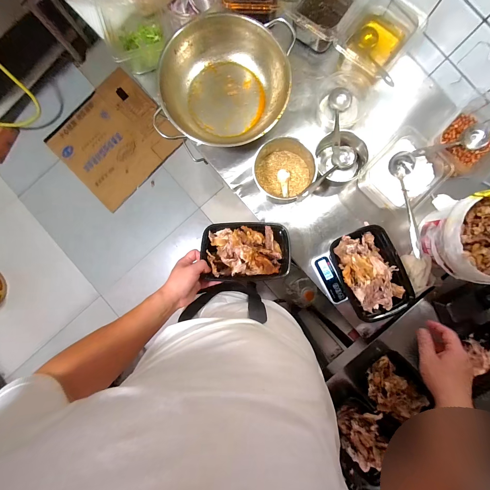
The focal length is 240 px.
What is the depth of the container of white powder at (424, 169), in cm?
61.2
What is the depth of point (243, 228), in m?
0.55
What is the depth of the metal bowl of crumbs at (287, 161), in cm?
63.7
